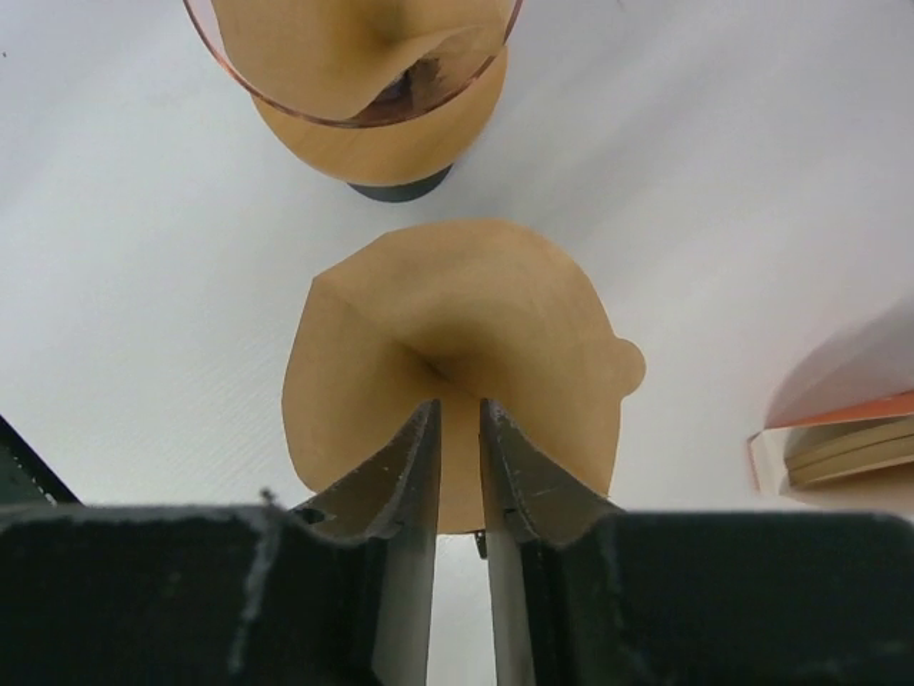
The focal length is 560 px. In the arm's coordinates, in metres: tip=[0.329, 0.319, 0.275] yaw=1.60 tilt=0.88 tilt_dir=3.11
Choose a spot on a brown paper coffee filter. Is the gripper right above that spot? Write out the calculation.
Brown paper coffee filter: at (467, 310)
Where the gripper would land: (441, 366)
Gap right in the image ≈ 0.006 m
Gap up in the image ≈ 0.029 m
Image right, in the arm's axes = (cos(yaw), sin(yaw)) = (cos(1.60), sin(1.60)) = (-0.029, 1.000)
Image up, in the arm's axes = (-sin(yaw), cos(yaw)) = (-1.000, -0.029)
Move = gap right × image right + gap up × image up = 0.006 × (-0.029, 1.000) + 0.029 × (-1.000, -0.029) = (-0.029, 0.005) m
Goal = tip + move = (0.329, 0.319) + (-0.029, 0.005) = (0.300, 0.324) m
Length of the move = √((-0.029)² + 0.005²) = 0.029 m
Lined up (within 0.02 m)? 0.029 ≥ 0.02, so no
